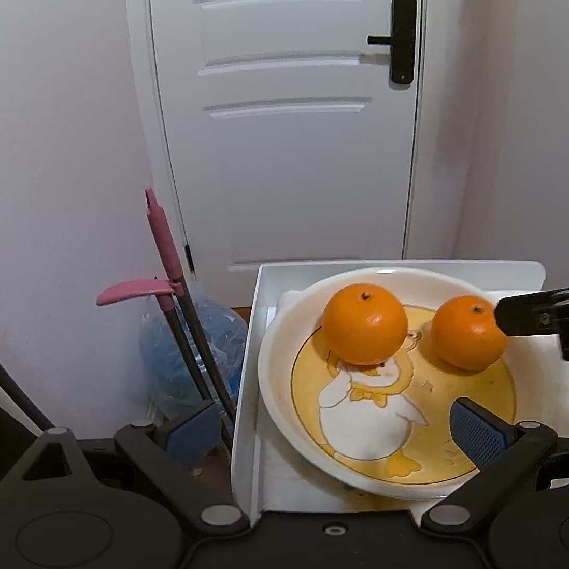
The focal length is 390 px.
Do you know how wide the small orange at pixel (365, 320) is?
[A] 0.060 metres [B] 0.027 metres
A

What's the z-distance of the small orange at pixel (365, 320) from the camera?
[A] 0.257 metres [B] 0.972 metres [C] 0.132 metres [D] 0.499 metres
A

